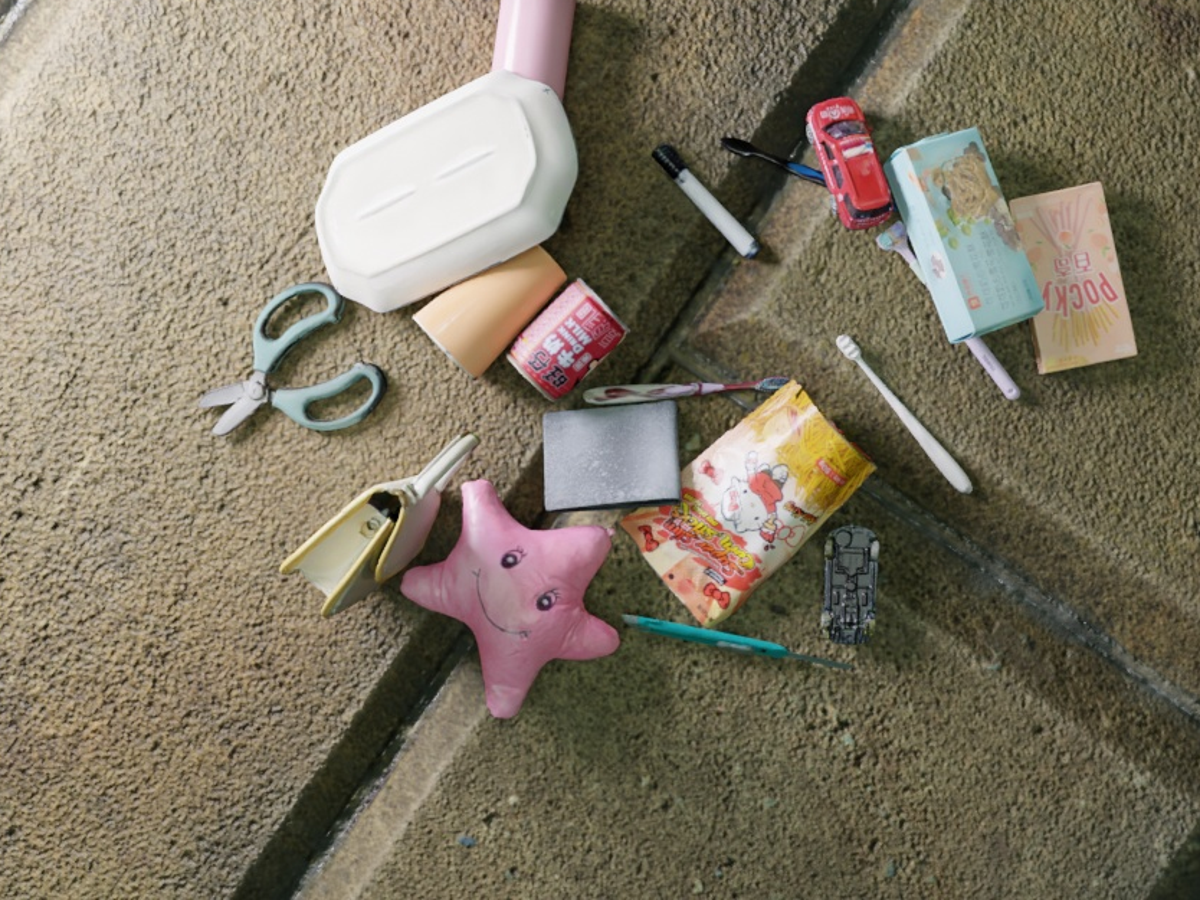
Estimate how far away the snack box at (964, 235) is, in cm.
114.3
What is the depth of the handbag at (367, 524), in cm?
110.2
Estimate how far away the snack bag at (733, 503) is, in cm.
115.3
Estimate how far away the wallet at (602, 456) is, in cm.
115.6
